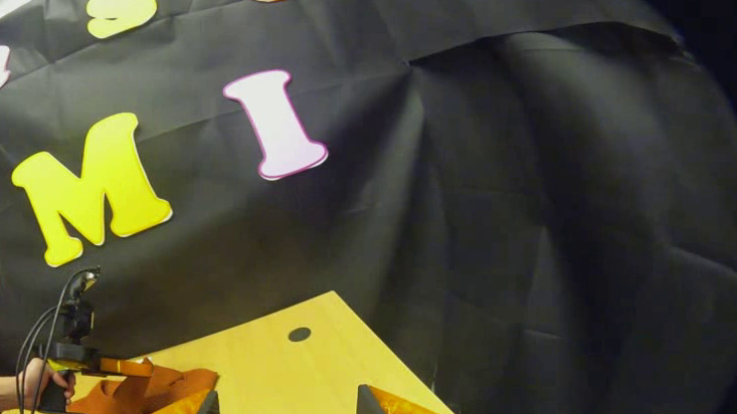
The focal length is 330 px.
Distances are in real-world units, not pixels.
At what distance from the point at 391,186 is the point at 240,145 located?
1.335 feet

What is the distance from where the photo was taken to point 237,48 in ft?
2.29

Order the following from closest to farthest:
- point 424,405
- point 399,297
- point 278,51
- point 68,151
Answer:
1. point 424,405
2. point 68,151
3. point 278,51
4. point 399,297

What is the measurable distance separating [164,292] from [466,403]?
3.249ft

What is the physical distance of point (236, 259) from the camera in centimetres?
71.1

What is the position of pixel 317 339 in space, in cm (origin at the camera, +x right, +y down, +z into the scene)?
(-9.9, 31.6, 62.7)

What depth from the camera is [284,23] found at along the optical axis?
74.6 cm

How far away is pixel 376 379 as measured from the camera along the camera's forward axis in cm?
48.1

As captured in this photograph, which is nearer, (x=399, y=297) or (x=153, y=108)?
(x=153, y=108)

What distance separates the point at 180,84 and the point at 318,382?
802 mm

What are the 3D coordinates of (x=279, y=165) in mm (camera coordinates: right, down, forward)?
(-207, -116, 747)

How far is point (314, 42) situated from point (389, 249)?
68.5cm

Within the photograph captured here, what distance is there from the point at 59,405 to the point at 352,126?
35.24 inches

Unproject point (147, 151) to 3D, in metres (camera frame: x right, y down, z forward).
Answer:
(-0.483, -0.167, 0.602)

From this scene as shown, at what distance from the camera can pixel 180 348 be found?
63.4 centimetres

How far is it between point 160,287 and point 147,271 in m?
0.06

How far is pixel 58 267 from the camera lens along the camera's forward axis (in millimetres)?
490

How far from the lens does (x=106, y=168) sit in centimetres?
55.4

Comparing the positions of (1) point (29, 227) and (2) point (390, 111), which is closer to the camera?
(1) point (29, 227)

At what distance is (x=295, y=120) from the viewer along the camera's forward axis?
76.0 cm

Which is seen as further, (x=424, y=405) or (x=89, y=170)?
(x=89, y=170)

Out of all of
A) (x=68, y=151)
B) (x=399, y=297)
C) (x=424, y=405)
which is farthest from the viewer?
(x=399, y=297)

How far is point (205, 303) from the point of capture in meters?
0.68
